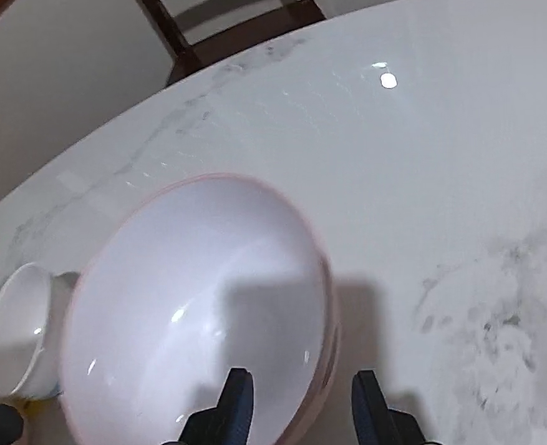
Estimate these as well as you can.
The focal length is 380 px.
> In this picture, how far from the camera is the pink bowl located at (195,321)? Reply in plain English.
I'd say 0.223 m.
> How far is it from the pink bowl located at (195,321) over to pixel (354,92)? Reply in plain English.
Just about 0.220 m.
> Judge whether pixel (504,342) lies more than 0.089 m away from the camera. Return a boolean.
True
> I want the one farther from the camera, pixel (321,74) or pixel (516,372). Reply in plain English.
Pixel (321,74), it's more distant.
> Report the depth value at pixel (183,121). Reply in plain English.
0.390 m.
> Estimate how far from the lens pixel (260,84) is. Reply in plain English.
Roughly 0.366 m.
